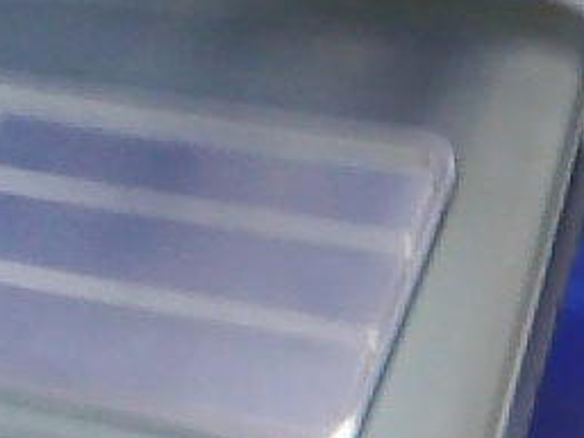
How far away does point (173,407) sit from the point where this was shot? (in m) ~0.373m
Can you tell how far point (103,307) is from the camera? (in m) ~0.411m
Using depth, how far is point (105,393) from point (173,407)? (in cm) ~2.6cm
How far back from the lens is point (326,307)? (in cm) ~38.7cm
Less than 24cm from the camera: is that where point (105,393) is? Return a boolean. false
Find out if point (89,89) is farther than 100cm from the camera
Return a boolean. false
